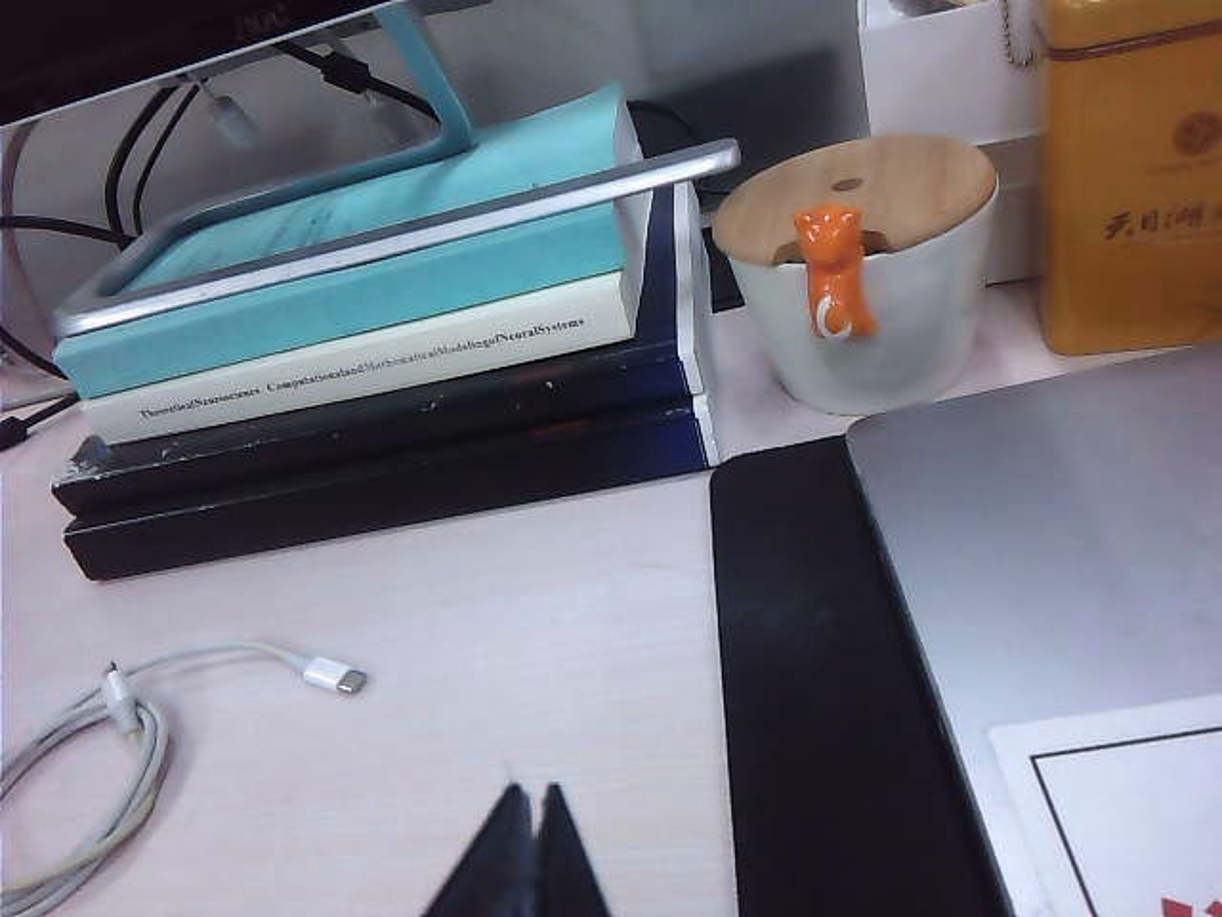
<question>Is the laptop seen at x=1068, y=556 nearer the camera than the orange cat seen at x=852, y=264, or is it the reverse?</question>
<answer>laptop</answer>
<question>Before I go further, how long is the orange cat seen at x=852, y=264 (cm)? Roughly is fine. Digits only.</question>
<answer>5</answer>
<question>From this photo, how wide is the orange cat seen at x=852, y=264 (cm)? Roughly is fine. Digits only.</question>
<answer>2</answer>
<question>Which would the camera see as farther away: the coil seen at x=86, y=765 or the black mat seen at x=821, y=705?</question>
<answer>coil</answer>
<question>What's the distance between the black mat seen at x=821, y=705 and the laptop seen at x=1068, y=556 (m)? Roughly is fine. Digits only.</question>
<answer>0.08</answer>
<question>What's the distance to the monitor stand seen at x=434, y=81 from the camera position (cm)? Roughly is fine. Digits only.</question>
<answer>42</answer>
